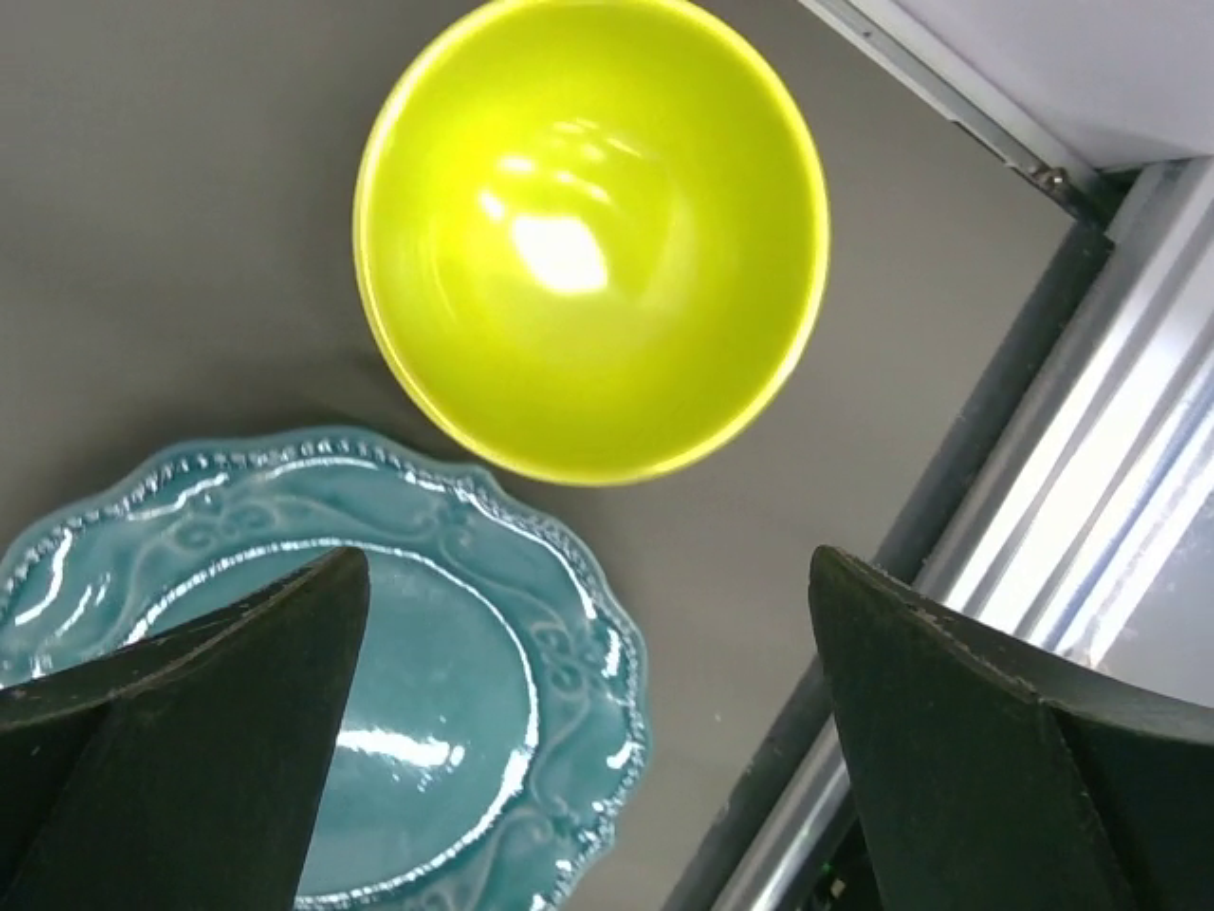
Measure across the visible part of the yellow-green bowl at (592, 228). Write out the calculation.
True span ≈ 11.2 cm
Opposite edges: (353, 242), (827, 242)
Span in the image = 827 - 353 = 474 px
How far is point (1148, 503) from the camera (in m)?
0.30
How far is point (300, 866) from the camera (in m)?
0.12
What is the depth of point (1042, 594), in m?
0.30
